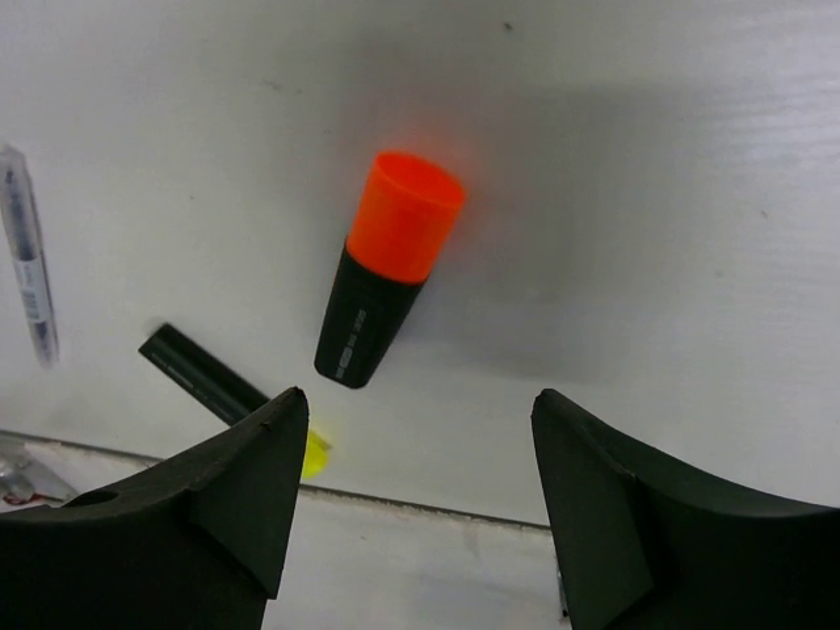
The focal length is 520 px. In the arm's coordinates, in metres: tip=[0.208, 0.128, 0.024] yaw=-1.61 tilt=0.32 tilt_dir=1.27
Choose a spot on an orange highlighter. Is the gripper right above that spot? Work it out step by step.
Orange highlighter: at (387, 271)
Where the gripper would land: (455, 308)
Error right in the image ≈ -0.016 m
Error up in the image ≈ 0.024 m
Image right, in the arm's axes = (cos(yaw), sin(yaw)) = (cos(-1.61), sin(-1.61)) = (-0.039, -0.999)
Image up, in the arm's axes = (-sin(yaw), cos(yaw)) = (0.999, -0.039)
Move = error right × image right + error up × image up = -0.016 × (-0.039, -0.999) + 0.024 × (0.999, -0.039) = (0.025, 0.015) m
Goal = tip + move = (0.208, 0.128) + (0.025, 0.015) = (0.233, 0.143) m
Distance to move = √(0.025² + 0.015²) = 0.029 m
Lined up (within 0.02 m)? 0.029 ≥ 0.02, so no
